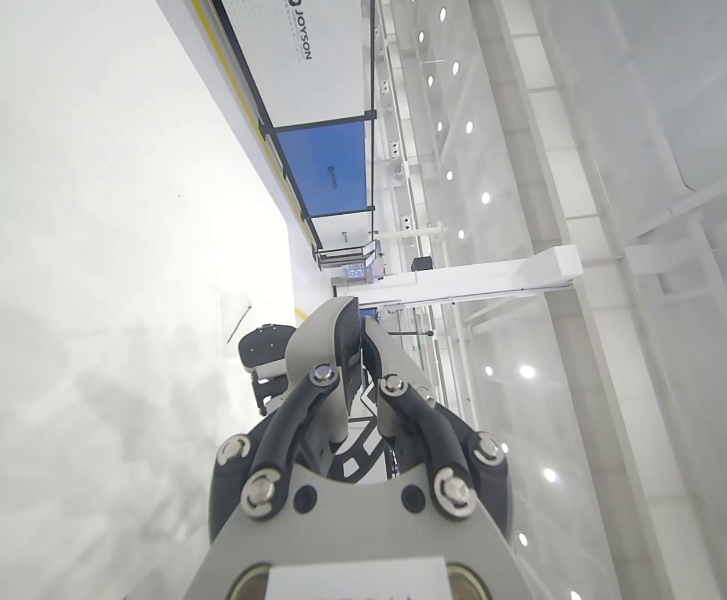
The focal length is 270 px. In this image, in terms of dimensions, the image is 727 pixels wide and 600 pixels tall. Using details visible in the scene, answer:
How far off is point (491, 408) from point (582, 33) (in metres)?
4.499

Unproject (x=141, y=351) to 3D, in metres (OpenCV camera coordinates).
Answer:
(-0.197, 0.035, 0.236)

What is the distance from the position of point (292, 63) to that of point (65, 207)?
222.3 cm

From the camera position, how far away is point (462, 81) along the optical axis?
3.680 meters

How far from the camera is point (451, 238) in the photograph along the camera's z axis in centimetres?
458.2

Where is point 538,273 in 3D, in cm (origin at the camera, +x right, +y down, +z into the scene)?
(174.5, -38.7, 249.0)

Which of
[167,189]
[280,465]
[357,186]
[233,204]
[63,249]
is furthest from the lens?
[357,186]

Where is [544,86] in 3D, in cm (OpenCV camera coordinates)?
(194.1, -235.3, 257.9)

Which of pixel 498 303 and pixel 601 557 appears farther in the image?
pixel 498 303

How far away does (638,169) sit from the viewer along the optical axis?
1.980 meters

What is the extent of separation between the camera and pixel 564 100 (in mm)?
2517

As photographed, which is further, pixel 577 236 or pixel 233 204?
pixel 577 236

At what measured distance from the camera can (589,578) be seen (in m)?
2.400

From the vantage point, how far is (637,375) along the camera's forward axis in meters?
2.061

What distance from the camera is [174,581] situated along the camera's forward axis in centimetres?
23.2

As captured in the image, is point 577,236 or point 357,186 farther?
point 357,186

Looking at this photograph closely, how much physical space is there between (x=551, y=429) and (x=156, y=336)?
3804mm

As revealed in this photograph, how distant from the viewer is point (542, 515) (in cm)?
305.6

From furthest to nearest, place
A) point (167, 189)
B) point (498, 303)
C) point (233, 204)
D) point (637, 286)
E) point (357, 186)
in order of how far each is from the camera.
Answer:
point (498, 303) > point (357, 186) > point (637, 286) > point (233, 204) > point (167, 189)

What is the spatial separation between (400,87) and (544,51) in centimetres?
262.4

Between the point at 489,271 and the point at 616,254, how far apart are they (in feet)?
3.433

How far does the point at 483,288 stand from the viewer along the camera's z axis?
2792mm

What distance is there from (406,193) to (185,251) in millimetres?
4853
